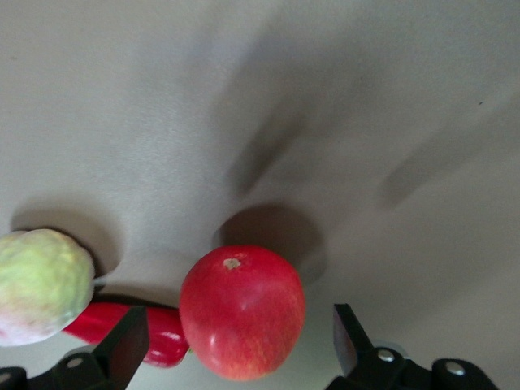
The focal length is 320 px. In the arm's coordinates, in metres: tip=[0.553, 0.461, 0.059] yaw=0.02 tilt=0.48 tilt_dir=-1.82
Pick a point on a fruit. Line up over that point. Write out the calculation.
Fruit: at (242, 310)
Going straight down, the gripper lands at: (241, 310)
Gap right in the picture ≈ 0.002 m
Gap up in the picture ≈ 0.006 m
Picture right, in the arm's axes = (cos(yaw), sin(yaw)) = (cos(0.02), sin(0.02)) = (1.000, 0.020)
Picture up, in the arm's axes = (-sin(yaw), cos(yaw)) = (-0.020, 1.000)
Move = gap right * picture right + gap up * picture up = 0.002 * (1.000, 0.020) + 0.006 * (-0.020, 1.000) = (0.002, 0.006) m
Goal = tip + move = (0.553, 0.461) + (0.002, 0.006) = (0.555, 0.467) m
Distance to move = sqrt(0.002^2 + 0.006^2) = 0.006 m
Lined up to begin with (within 0.02 m)? 0.006 < 0.02, so yes
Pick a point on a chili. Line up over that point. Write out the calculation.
Chili: at (155, 329)
Going straight down, the gripper lands at: (241, 310)
Gap right in the picture ≈ -0.073 m
Gap up in the picture ≈ -0.072 m
Picture right, in the arm's axes = (cos(yaw), sin(yaw)) = (cos(0.02), sin(0.02)) = (1.000, 0.020)
Picture up, in the arm's axes = (-sin(yaw), cos(yaw)) = (-0.020, 1.000)
Move = gap right * picture right + gap up * picture up = -0.073 * (1.000, 0.020) + (-0.072) * (-0.020, 1.000) = (-0.072, -0.073) m
Goal = tip + move = (0.553, 0.461) + (-0.072, -0.073) = (0.481, 0.388) m
Distance to move = sqrt((-0.072)^2 + (-0.073)^2) = 0.103 m
Lined up to begin with (within 0.02 m)? 0.103 >= 0.02, so no
